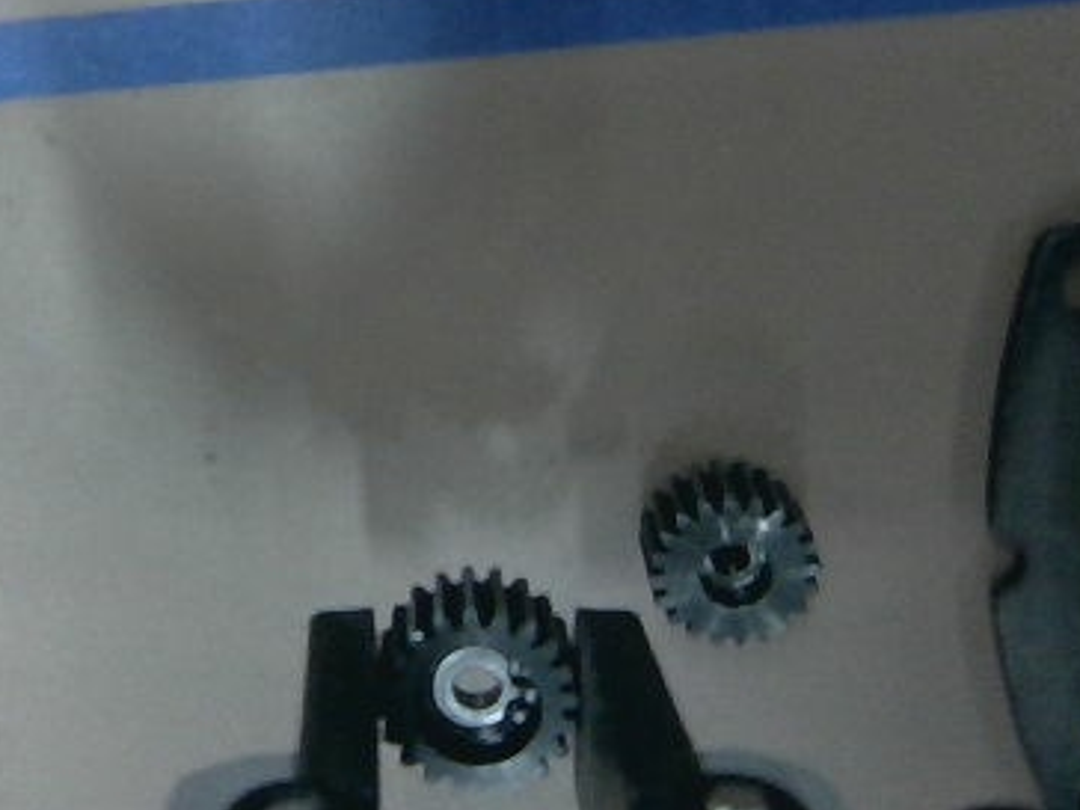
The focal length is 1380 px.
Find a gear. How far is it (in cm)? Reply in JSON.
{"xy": [731, 556], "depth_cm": 17.9}
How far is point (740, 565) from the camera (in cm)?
17.8
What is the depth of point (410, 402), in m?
0.183
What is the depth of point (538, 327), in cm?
17.9
